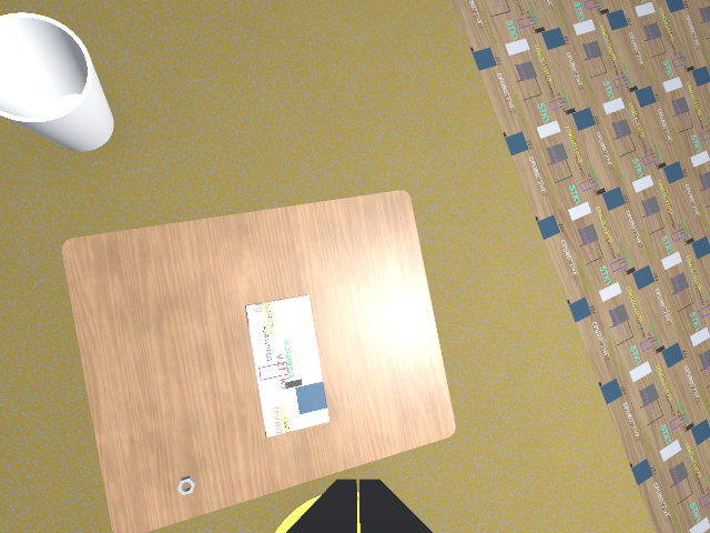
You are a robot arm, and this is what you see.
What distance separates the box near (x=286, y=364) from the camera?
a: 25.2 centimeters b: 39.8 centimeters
b

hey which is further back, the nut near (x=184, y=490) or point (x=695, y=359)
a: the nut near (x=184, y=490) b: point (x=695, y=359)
b

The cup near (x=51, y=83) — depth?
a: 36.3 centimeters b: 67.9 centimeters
a

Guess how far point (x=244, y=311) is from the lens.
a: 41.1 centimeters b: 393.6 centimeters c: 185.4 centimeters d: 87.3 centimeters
a

